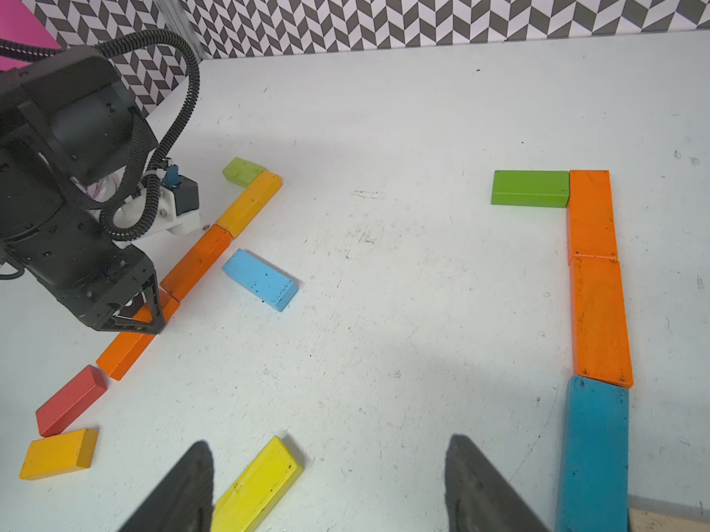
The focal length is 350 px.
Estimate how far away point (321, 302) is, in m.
0.32
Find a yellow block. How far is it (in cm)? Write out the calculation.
Location: (253, 493)
Edges: (229, 488), (264, 517)
Apparent size = sqrt((264 - 229)**2 + (517 - 488)**2) = 45 px
Physical size ~ 3.0 cm
Distance from the camera = focal length * physical size / apparent size = 350 * 3.0 / 45 = 23.3 cm
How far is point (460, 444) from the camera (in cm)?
8.8
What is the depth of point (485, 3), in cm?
45.8
